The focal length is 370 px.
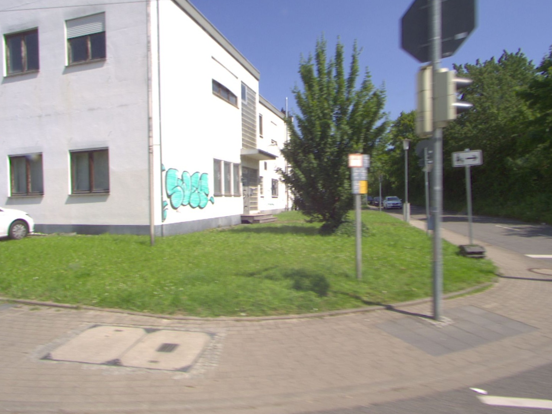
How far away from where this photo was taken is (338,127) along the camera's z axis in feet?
38.5

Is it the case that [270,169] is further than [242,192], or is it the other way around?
[270,169]

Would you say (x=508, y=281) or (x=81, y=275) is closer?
(x=81, y=275)

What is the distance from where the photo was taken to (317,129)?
10755 mm

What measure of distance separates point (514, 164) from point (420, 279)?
1048 inches

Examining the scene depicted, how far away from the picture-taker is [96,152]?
40.6ft

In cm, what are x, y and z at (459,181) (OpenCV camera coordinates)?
(1949, -256, 4019)

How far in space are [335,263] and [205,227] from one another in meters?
8.54

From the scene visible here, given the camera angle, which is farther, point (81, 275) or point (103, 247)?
point (103, 247)

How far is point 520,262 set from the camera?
8916 millimetres

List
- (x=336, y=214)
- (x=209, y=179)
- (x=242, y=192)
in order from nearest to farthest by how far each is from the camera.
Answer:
(x=336, y=214) → (x=209, y=179) → (x=242, y=192)

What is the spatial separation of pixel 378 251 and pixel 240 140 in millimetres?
11354

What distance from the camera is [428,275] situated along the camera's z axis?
6.46m

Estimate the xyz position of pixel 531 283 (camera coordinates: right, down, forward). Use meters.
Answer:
(4.62, 1.32, 6.87)

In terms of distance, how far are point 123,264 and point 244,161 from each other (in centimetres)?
1264

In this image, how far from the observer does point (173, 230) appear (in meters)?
12.6

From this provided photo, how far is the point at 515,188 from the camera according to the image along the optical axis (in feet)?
94.5

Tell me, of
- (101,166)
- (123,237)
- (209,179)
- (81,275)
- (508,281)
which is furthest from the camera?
(209,179)

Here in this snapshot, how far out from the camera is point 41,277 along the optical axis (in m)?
6.04

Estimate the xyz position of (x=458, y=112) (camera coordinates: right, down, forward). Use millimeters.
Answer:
(2047, -1022, 4263)

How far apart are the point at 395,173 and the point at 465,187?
23968 mm

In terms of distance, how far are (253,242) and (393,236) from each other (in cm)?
523

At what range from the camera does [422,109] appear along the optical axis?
16.4 ft
